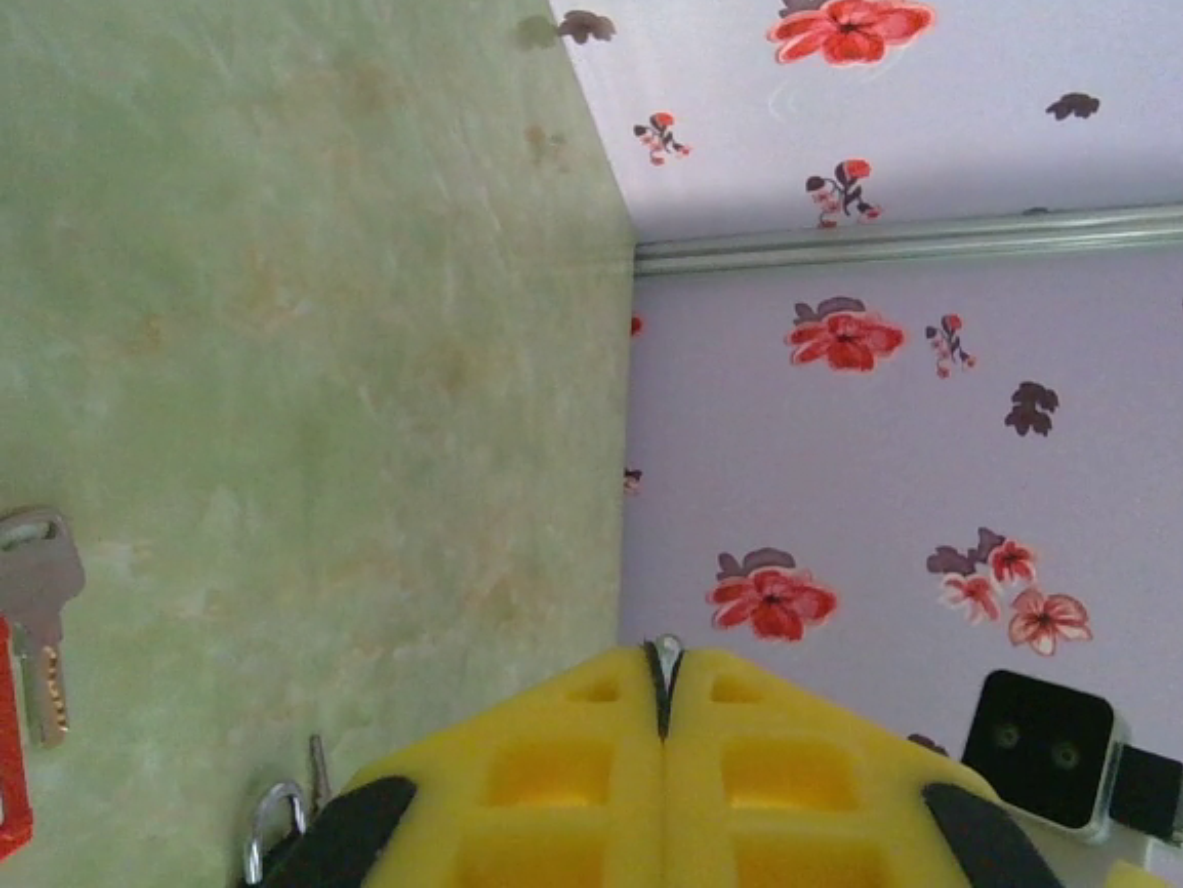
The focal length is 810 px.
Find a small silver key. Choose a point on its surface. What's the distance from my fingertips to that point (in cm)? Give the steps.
Where the fingertips would meet: pixel (665, 647), depth ~ 9.5 cm
Small silver key: pixel (44, 575), depth ~ 17.9 cm
Forward = object depth - fingertip depth = 17.9 - 9.5 = 8.4 cm
Right of the fingertips ~ -13.9 cm
Down from the fingertips ~ 1.1 cm
Straight-line distance = sqrt(forward**2 + right**2 + down**2) = sqrt(8.4**2 + (-13.9)**2 + 1.1**2) = 16.3 cm
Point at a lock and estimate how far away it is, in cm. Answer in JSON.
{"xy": [290, 794], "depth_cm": 25.7}
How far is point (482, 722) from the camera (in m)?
0.07
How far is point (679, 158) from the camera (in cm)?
75.2
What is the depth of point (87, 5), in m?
0.20
